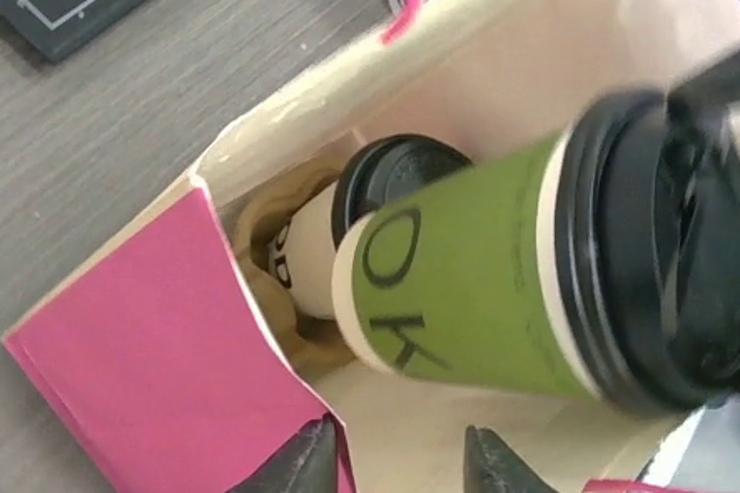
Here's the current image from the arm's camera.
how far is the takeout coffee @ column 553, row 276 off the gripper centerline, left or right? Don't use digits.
four centimetres to the right
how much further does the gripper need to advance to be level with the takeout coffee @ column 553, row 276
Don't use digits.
four centimetres
